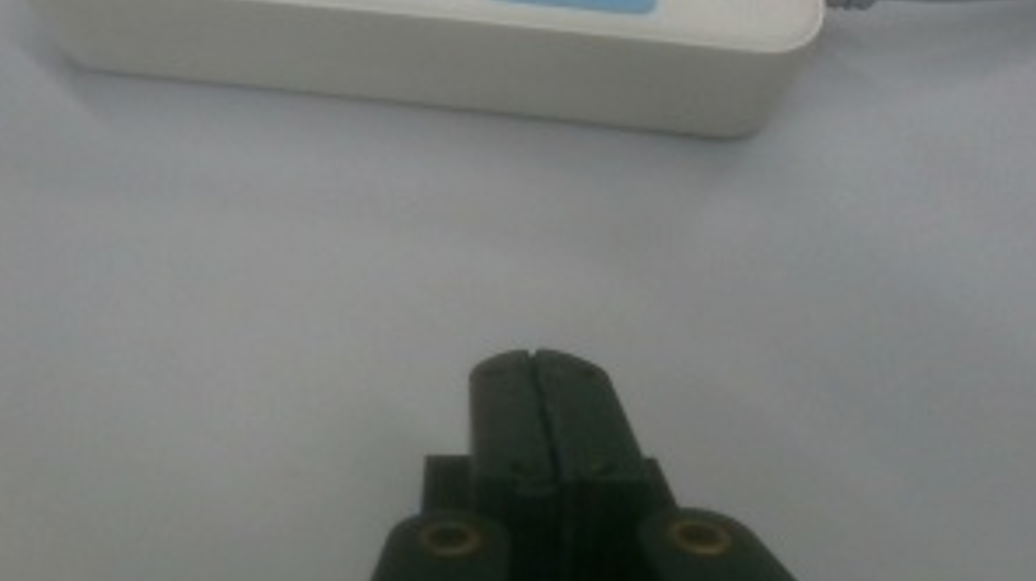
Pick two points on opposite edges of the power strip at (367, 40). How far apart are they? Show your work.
Actual span ≈ 15.9 cm
Edge pixels: (57, 40), (810, 40)
Apparent span = 810 - 57 = 753 px
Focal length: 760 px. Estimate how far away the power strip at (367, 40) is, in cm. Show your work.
Depth = focal length * actual span / apparent span = 760 * 15.9 / 753 = 16.0 cm
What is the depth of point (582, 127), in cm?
17.6
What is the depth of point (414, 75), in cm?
16.5
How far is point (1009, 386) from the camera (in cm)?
15.8
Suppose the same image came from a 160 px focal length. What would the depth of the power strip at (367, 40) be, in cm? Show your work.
Depth = focal length * actual span / apparent span = 160 * 15.9 / 753 = 3.4 cm
